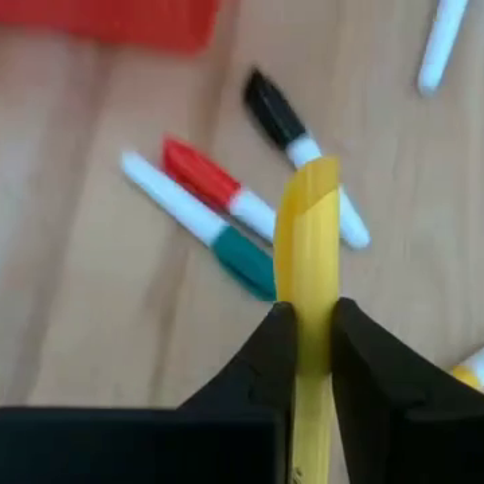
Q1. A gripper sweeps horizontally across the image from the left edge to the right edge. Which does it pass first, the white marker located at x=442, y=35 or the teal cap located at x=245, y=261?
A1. The teal cap.

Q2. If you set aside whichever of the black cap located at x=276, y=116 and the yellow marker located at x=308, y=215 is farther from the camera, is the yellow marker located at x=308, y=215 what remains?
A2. Yes.

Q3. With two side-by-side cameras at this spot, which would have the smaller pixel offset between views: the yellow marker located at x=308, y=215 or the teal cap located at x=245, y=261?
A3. The teal cap.

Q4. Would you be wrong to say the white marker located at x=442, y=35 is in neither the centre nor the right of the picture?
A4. Yes.

